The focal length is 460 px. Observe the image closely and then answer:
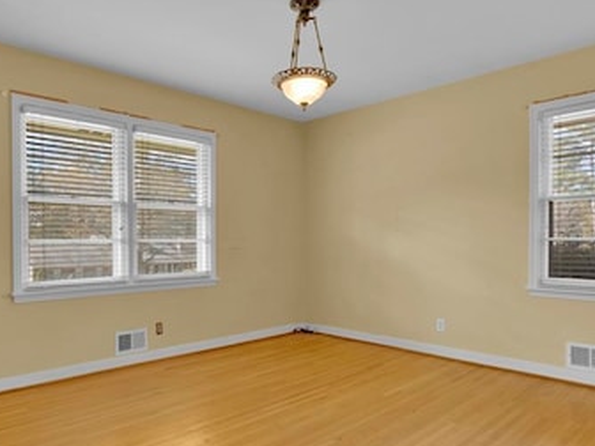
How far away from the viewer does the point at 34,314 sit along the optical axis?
12.1 feet

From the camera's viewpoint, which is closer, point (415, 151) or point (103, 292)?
point (103, 292)

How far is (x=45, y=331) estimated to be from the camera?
3727 mm

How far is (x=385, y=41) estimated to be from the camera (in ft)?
12.5

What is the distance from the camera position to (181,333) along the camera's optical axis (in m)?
4.75

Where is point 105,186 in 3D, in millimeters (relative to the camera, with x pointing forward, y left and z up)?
(4192, 1814, 336)

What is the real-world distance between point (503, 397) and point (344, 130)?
3.43m

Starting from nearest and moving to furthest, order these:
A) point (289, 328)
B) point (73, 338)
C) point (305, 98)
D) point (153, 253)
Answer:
point (305, 98) → point (73, 338) → point (153, 253) → point (289, 328)

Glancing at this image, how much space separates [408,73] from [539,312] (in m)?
2.47

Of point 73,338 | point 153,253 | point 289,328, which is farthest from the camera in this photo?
point 289,328

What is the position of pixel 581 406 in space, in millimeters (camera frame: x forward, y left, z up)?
(3499, -2036, -1337)

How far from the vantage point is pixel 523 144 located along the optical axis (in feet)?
14.4

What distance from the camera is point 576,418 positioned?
3.26 metres

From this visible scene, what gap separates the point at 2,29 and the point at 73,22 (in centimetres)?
59

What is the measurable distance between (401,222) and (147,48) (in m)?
3.13

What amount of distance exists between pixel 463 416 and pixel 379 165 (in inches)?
117

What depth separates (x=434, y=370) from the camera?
14.1 feet

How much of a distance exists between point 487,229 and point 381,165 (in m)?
1.39

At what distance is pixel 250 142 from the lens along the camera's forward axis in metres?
5.55

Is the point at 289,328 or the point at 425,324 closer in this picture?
the point at 425,324

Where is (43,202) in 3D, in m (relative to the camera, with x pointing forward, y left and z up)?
(3.77, 2.18, 0.17)

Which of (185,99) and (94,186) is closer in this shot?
(94,186)

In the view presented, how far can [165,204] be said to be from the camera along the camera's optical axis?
467cm
